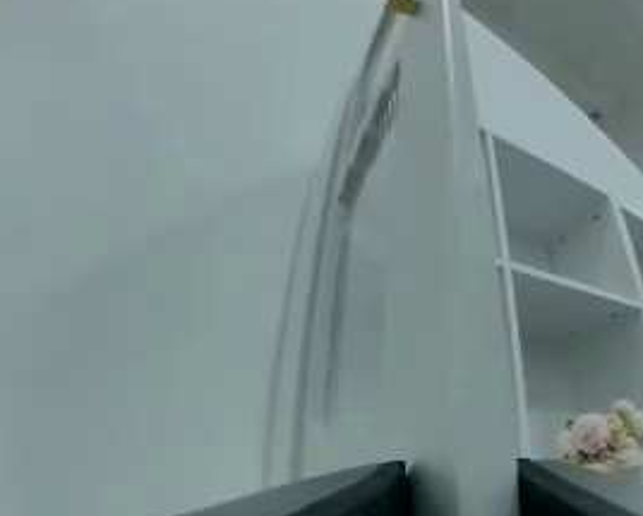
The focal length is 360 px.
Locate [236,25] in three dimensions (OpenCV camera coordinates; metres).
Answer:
(-0.282, -0.670, 1.022)

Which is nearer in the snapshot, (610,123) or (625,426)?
(625,426)

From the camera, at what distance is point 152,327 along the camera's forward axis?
59.1 centimetres

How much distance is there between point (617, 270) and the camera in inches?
25.87

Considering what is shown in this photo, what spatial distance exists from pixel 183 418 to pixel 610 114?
5.933 m

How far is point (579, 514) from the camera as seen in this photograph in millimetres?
55

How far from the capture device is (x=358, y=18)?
1.235 metres

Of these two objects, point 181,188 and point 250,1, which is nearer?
point 181,188

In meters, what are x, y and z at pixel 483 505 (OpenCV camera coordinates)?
(0.041, 0.070, 0.081)

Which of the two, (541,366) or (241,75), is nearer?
(541,366)

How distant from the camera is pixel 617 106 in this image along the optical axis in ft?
12.608

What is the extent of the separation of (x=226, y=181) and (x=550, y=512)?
76.0 cm

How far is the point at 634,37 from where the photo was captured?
3106mm

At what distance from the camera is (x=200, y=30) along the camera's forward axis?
974 mm

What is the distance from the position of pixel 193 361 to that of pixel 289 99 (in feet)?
2.139

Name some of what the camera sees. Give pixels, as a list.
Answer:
- cabinet door (452,277)

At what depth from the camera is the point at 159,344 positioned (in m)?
0.582

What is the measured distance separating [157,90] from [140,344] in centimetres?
57.2
